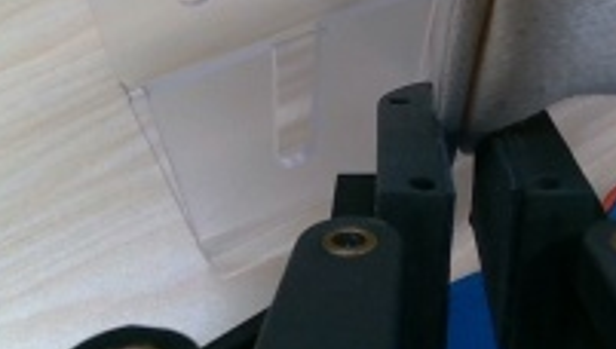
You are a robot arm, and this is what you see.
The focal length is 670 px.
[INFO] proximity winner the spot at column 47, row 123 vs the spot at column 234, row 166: The spot at column 234, row 166.
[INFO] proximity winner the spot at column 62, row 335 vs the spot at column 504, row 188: The spot at column 504, row 188.
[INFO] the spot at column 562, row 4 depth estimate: 8.1 cm.
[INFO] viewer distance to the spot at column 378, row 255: 7.4 cm.
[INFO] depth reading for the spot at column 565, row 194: 8.0 cm.
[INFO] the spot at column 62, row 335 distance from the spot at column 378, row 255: 12.4 cm.
